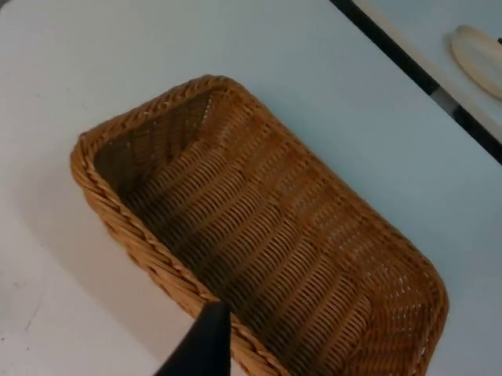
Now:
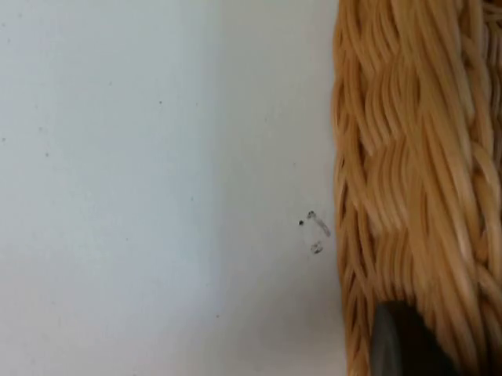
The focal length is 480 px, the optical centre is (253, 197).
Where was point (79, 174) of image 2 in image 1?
[99, 281]
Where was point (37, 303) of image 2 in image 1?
[92, 327]
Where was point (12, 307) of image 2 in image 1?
[84, 330]
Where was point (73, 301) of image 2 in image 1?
[105, 325]
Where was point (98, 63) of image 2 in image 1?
[98, 241]
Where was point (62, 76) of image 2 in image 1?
[86, 248]
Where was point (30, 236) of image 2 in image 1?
[86, 305]
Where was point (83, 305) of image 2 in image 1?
[109, 326]
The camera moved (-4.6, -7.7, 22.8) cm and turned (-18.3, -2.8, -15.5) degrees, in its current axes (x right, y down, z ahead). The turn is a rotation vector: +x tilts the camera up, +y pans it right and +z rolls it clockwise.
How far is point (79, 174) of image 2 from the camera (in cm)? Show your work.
Match in image 1: (99, 281)
Lens distortion: small
Without the rotation = (99, 281) rotated by (18.3, 2.8, 15.5) degrees = (127, 87)
Parallax in y = 87 - 174 = -87 px
Pixels from centre = 87 - 197 = -110 px
Depth = (focal length · move down - pixels from centre · move ahead) / parallax = (480 · (-7.7) - (-110) · 22.8) / (-87) = (-3696 - (-2508)) / (-87) = -1188 / (-87) = 13.7 cm
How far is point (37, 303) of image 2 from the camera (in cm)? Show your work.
Match in image 1: (92, 327)
Lens distortion: small
Without the rotation = (92, 327) rotated by (18.3, 2.8, 15.5) degrees = (113, 129)
Parallax in y = 129 - 303 = -174 px
Pixels from centre = 129 - 197 = -68 px
Depth = (focal length · move down - pixels from centre · move ahead) / parallax = (480 · (-7.7) - (-68) · 22.8) / (-174) = (-3696 - (-1550.4)) / (-174) = -2145.6 / (-174) = 12.3 cm
